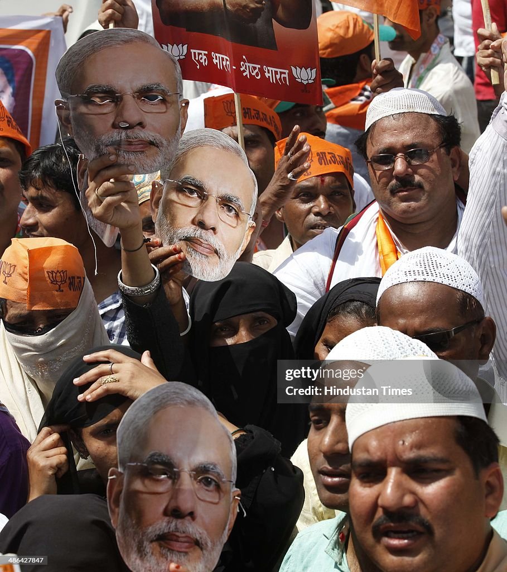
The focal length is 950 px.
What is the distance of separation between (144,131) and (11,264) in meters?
0.72

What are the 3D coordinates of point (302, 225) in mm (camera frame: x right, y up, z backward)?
(219, 271, -4301)

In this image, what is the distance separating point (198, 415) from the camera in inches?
85.1

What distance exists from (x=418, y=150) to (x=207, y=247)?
1016mm

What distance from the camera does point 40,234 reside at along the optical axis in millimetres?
3209

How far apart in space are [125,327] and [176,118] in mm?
693

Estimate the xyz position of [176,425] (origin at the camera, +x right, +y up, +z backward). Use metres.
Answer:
(-0.17, -0.31, -2.13)

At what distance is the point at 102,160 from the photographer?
254 centimetres

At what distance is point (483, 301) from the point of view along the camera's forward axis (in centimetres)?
271

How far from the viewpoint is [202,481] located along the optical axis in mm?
2109

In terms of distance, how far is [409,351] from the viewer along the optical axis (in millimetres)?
2209

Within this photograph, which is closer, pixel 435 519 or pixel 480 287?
pixel 435 519

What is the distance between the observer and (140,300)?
258 cm

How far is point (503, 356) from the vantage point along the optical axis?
9.64 ft

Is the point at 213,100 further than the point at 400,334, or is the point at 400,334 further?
the point at 213,100

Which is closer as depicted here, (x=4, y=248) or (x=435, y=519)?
(x=435, y=519)

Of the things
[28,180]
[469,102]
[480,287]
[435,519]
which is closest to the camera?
[435,519]

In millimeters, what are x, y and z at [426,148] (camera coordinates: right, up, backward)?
(613, 484, -3367)

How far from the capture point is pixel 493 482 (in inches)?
78.9

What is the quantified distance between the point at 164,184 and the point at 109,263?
0.62 metres

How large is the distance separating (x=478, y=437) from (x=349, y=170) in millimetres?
2537

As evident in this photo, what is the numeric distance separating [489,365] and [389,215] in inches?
31.0

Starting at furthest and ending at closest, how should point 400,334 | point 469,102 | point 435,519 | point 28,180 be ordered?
1. point 469,102
2. point 28,180
3. point 400,334
4. point 435,519
